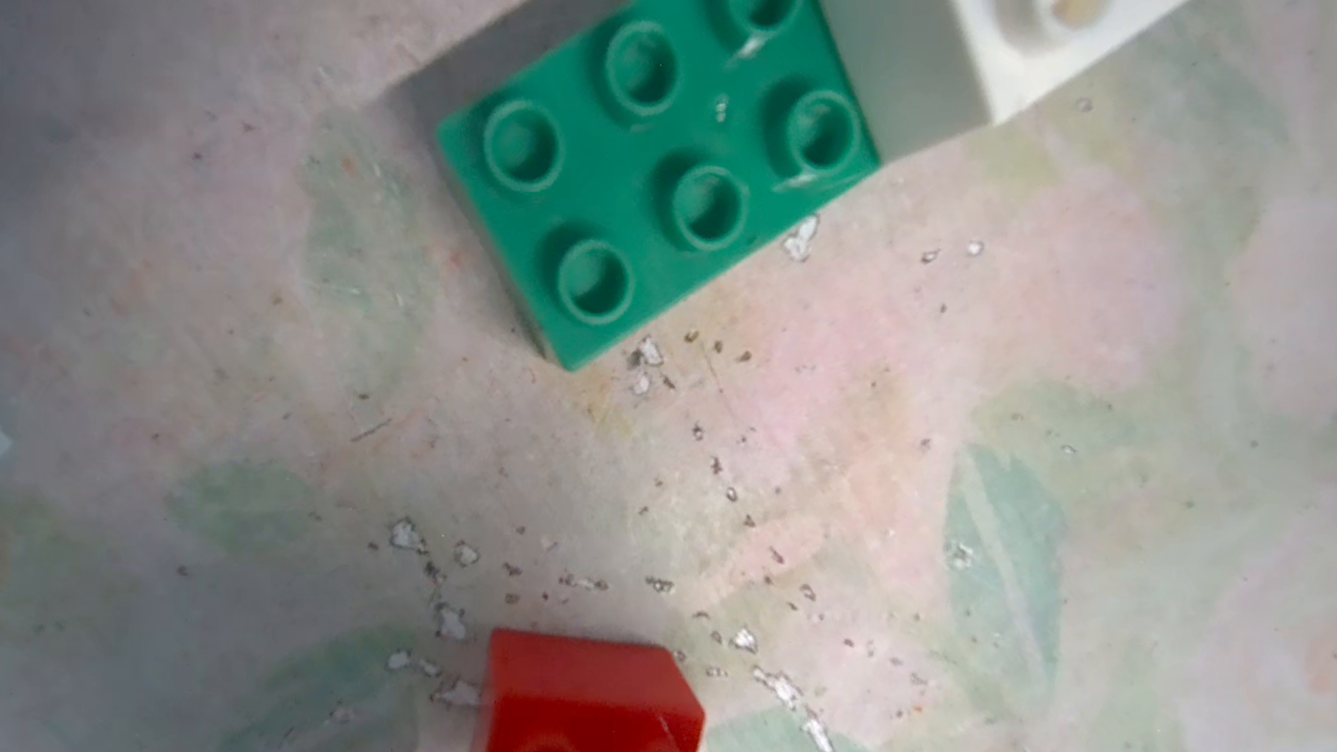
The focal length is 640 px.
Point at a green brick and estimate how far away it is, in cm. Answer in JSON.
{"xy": [680, 131], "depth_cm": 7.6}
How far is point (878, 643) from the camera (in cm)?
11.6
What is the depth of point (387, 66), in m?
0.086
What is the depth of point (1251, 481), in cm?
12.3
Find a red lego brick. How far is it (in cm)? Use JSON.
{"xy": [592, 712], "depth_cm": 9.0}
